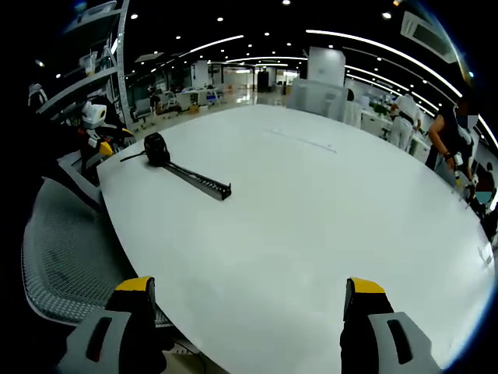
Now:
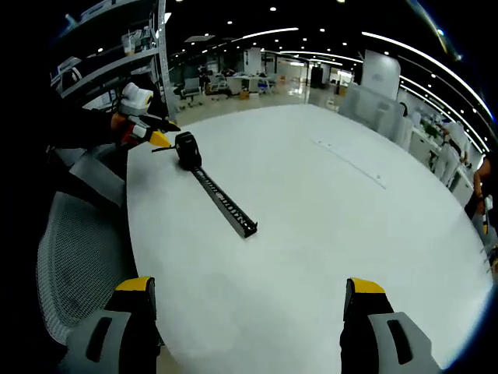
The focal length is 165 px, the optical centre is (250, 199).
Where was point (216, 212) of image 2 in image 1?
[191, 188]
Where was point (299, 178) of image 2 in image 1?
[260, 155]
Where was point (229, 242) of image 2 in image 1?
[211, 209]
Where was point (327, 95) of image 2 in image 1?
[275, 97]
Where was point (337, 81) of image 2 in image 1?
[283, 82]
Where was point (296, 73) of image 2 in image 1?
[242, 81]
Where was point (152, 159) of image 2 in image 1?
[123, 166]
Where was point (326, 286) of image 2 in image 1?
[309, 225]
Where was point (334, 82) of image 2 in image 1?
[281, 83]
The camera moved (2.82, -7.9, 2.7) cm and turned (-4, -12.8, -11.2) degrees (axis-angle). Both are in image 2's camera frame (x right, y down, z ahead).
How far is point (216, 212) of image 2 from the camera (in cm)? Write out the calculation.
Match in image 1: (191, 188)
Lens distortion: small
With the camera's turn undone = (191, 188) rotated by (4, 12.8, 11.2) degrees = (234, 170)
Parallax in y = 170 - 212 = -42 px
Pixels from centre = 170 - 199 = -29 px
Depth = (focal length * move down - pixels from centre * move ahead) / parallax = (165 * (-7.9) - (-29) * 2.7) / (-42) = (-1303.5 - (-78.3)) / (-42) = -1225.2 / (-42) = 29.2 cm
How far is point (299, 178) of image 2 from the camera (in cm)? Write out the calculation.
Match in image 1: (260, 155)
Lens distortion: small
With the camera's turn undone = (260, 155) rotated by (4, 12.8, 11.2) degrees = (309, 147)
Parallax in y = 147 - 178 = -31 px
Pixels from centre = 147 - 199 = -52 px
Depth = (focal length * move down - pixels from centre * move ahead) / parallax = (165 * (-7.9) - (-52) * 2.7) / (-31) = (-1303.5 - (-140.4)) / (-31) = -1163.1 / (-31) = 37.5 cm
